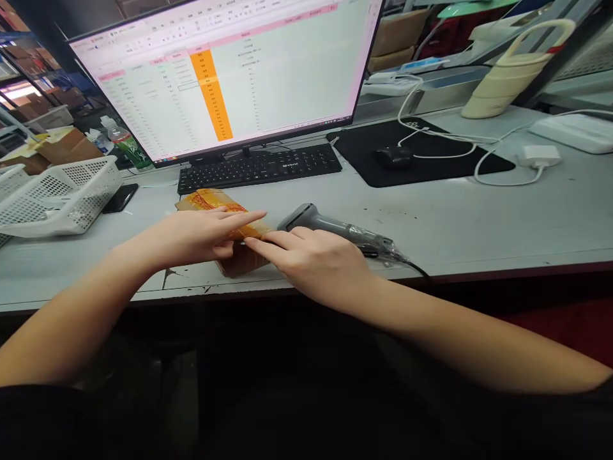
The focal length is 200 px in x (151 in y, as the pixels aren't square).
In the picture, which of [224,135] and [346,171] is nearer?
[224,135]

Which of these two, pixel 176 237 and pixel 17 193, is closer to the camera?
pixel 176 237

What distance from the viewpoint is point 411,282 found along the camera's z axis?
0.397m

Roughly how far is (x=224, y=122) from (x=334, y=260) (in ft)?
1.630

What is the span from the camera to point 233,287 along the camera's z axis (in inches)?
13.07

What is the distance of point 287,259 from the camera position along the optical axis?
0.676ft

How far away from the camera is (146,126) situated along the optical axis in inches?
14.78

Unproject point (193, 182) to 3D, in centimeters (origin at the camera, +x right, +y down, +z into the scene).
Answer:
(-31.3, -18.4, 51.8)

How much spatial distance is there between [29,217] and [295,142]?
3.140ft

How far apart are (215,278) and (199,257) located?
165 mm

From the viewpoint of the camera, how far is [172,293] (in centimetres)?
30.3

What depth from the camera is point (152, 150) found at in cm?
42.8

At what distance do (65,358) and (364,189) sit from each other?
1.937 ft

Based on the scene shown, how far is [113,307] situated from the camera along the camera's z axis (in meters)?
0.147

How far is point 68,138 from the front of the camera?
19.68 inches

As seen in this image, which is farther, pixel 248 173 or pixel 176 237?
pixel 248 173

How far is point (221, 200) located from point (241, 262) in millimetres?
139

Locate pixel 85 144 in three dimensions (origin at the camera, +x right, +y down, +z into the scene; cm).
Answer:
(-87.4, -48.2, 56.1)

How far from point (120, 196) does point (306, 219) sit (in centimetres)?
63.4

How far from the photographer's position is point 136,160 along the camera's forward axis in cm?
57.8

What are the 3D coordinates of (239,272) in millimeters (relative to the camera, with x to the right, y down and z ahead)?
(-107, 96, 328)
